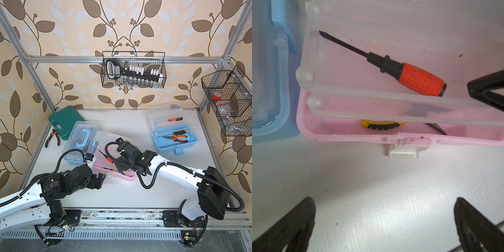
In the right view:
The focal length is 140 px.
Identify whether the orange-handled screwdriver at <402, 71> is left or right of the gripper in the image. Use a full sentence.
To line up with the orange-handled screwdriver at <402, 71>, the gripper must shift right.
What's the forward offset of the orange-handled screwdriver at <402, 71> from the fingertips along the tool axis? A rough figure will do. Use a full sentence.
Along where the gripper points, the separation between its tips and the orange-handled screwdriver at <402, 71> is 10 cm.
